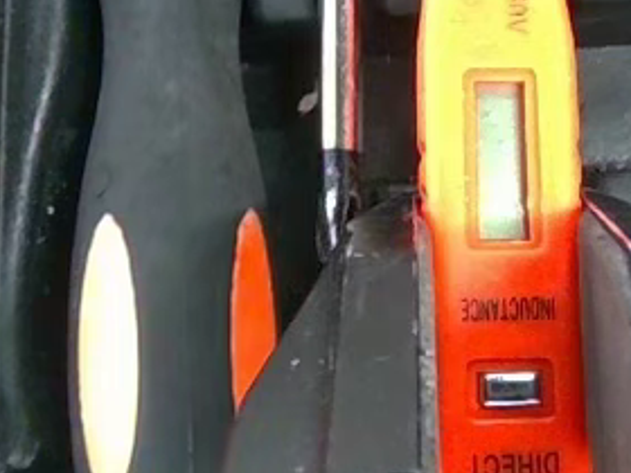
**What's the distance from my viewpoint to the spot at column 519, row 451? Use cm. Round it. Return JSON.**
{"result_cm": 9}

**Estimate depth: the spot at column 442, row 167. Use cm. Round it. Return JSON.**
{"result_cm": 9}

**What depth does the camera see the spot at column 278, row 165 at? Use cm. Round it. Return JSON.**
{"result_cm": 11}

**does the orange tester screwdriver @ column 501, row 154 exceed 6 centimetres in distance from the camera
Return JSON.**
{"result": true}

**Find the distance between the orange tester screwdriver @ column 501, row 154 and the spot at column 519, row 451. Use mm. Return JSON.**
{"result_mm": 31}

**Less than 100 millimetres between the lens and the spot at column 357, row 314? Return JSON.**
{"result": true}

